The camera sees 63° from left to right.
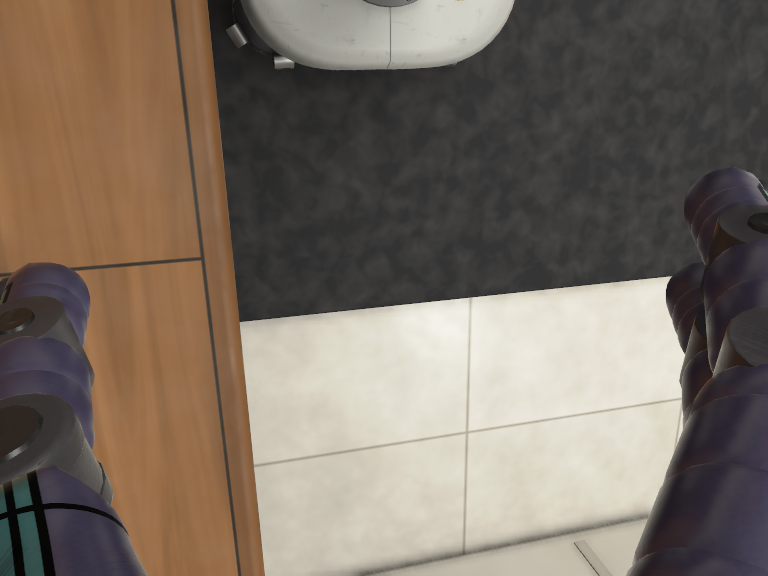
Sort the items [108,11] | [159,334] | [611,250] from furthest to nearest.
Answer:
1. [611,250]
2. [159,334]
3. [108,11]

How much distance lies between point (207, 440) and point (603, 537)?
4.873ft

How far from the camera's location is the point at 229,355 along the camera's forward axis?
1.477 feet

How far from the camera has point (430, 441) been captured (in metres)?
1.484

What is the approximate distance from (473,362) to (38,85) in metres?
1.188

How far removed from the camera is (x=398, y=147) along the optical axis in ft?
4.015

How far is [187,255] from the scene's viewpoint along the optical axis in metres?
0.421

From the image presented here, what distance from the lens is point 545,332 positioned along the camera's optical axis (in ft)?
4.818

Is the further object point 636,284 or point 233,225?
point 636,284

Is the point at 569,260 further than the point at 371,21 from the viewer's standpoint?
Yes

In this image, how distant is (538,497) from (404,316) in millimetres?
648

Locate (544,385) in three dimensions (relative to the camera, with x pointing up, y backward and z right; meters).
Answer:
(-0.236, -1.515, 0.388)

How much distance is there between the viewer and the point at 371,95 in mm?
1181

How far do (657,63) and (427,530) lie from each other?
1.195 metres

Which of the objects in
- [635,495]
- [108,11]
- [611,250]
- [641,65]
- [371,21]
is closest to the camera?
[108,11]

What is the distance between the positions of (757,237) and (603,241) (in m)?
1.410

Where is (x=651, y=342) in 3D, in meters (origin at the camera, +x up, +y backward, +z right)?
(-0.135, -1.554, 0.663)

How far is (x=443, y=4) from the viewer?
0.911 m

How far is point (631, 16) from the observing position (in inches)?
49.52

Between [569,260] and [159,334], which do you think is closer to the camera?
[159,334]

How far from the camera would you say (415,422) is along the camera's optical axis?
145.7cm

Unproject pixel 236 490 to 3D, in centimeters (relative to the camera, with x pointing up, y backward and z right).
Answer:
(-15.7, -48.5, -11.4)

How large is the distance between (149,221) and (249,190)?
790 mm
